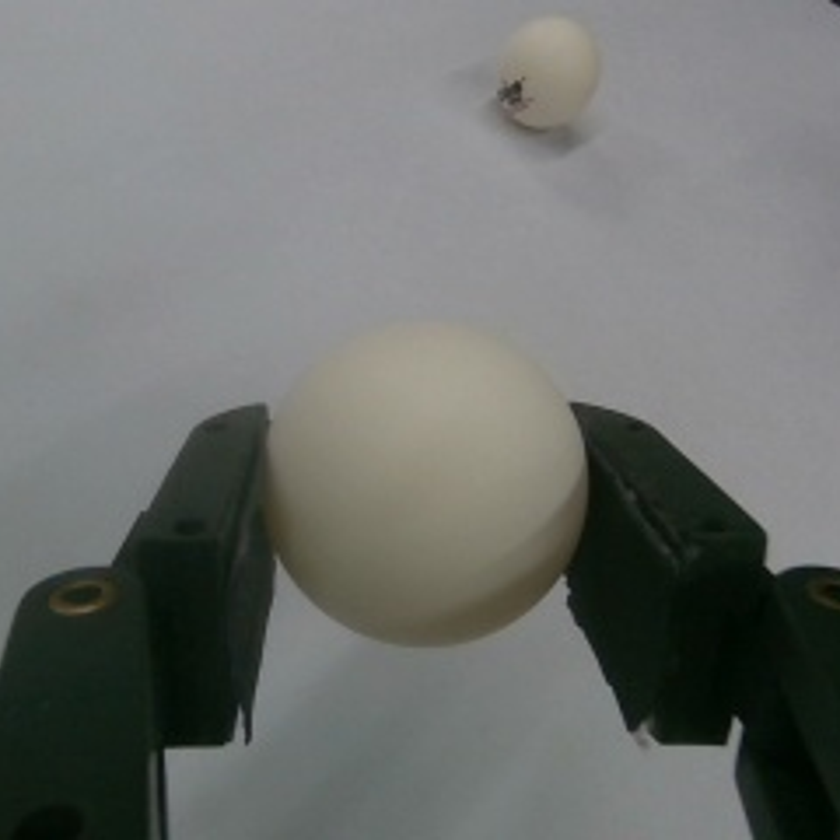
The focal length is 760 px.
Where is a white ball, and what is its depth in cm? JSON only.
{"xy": [428, 481], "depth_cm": 6.9}
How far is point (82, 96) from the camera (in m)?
0.258
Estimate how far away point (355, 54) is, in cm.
30.8
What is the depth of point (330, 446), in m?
0.073
